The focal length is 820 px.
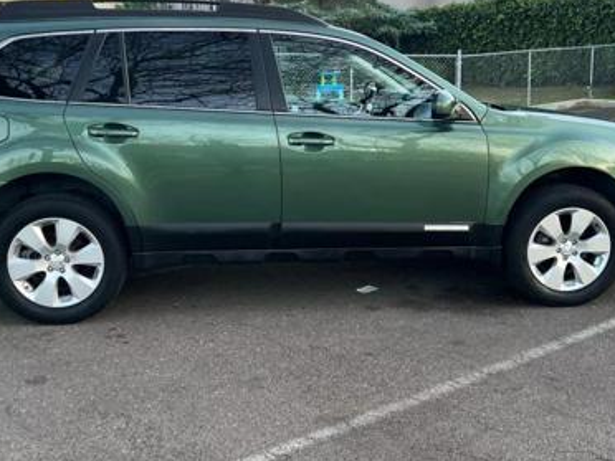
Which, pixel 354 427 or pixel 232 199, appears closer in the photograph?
pixel 354 427

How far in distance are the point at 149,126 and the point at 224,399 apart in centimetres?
174

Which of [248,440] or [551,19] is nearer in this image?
[248,440]

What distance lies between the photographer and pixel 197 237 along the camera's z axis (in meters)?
4.90

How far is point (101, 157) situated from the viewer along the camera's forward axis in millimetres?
4740

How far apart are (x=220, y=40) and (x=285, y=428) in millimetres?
2491

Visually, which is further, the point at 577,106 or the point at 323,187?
the point at 577,106

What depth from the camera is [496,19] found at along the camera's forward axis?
75.3ft

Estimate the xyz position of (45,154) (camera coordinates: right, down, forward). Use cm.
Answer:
(-149, -43, 470)

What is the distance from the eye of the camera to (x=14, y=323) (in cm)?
500

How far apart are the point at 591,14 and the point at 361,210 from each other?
18.3 m

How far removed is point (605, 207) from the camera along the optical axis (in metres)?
5.05

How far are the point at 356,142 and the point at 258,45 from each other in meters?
0.84

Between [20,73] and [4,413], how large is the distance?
2.07 metres

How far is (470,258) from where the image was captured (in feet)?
16.9

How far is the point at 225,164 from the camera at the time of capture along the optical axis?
4.81 meters

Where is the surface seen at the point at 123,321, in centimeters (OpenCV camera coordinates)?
(-112, 55, 501)

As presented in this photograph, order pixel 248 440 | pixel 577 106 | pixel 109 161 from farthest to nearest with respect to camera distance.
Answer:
1. pixel 577 106
2. pixel 109 161
3. pixel 248 440

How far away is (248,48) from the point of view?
4.98 m

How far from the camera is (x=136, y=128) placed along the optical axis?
15.7 feet

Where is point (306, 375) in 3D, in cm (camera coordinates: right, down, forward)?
(0, 73, 415)

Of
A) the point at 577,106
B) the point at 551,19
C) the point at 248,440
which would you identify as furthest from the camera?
the point at 551,19

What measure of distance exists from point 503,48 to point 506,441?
21047 millimetres
